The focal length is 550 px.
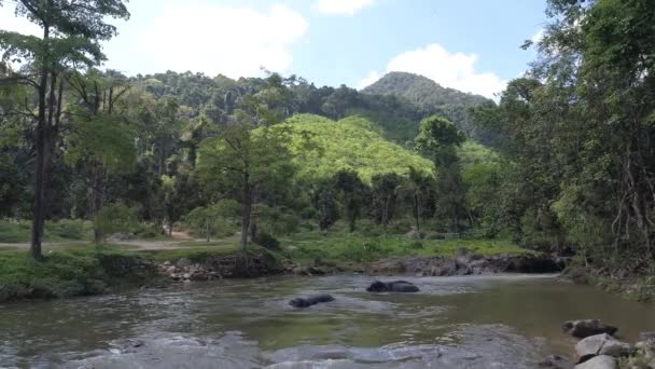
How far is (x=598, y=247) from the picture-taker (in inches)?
988

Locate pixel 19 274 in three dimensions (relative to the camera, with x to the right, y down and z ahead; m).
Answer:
(-11.54, 3.37, 20.75)

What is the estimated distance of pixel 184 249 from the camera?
103 ft

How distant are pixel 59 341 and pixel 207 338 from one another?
3.44 metres

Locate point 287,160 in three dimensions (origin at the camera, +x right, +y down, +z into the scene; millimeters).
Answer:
(-2424, -1454, 33188)

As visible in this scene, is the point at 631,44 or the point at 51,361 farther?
the point at 631,44

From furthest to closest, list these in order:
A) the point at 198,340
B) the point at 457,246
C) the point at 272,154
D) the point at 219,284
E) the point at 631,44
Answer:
the point at 457,246 > the point at 272,154 > the point at 219,284 > the point at 631,44 > the point at 198,340

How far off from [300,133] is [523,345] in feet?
89.4

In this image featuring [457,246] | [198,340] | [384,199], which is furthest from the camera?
[384,199]

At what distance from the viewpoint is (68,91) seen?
34.8 meters

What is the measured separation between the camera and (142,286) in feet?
82.5

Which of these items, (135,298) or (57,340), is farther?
(135,298)

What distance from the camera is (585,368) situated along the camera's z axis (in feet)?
32.8

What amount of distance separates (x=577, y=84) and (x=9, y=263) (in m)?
22.6

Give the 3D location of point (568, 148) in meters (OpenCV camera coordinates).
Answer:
(9.72, -1.46, 22.33)

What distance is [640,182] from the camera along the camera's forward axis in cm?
2094

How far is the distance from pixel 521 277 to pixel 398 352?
71.2ft

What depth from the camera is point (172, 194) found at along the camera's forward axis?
161 ft

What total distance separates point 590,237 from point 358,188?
40.9 metres

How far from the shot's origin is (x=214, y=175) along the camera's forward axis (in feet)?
108

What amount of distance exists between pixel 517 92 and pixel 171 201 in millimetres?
30186

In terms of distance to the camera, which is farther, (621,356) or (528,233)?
(528,233)

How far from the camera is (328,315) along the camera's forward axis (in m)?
17.2
